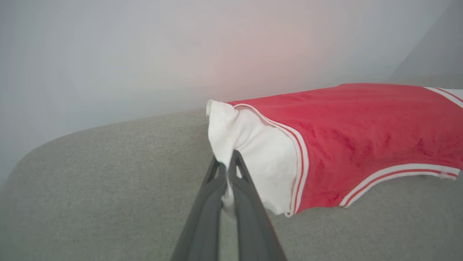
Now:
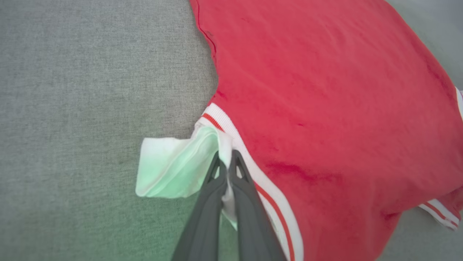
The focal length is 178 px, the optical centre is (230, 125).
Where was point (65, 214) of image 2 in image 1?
out of view
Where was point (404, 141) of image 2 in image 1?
out of view
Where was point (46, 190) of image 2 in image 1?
out of view
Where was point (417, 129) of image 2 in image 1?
out of view
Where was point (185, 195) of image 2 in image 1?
out of view
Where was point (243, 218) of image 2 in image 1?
on the gripper
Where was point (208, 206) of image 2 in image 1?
on the gripper
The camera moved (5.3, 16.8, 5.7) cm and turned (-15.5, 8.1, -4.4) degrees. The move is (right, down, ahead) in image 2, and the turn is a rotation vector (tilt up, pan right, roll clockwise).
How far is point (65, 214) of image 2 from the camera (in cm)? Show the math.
In image 1: out of view, so can't triangulate
Depth ~ 10.1 cm
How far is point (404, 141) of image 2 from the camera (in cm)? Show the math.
In image 1: out of view, so can't triangulate
Depth ~ 17.1 cm
